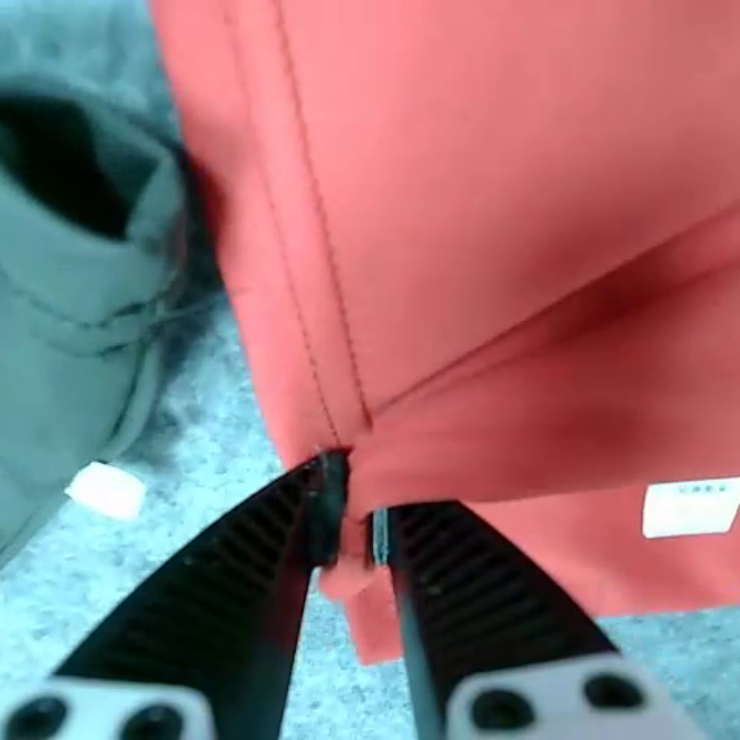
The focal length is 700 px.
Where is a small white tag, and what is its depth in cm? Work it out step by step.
Position in the image: (107, 489)
Edges: (76, 478), (140, 503)
Apparent size = sqrt((140 - 76)**2 + (503 - 478)**2) = 69 px
Actual size ~ 1.2 cm
Depth = focal length * actual size / apparent size = 700 * 1.2 / 69 = 12.2 cm
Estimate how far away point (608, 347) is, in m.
0.116
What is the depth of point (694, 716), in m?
0.190
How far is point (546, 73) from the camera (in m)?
0.099
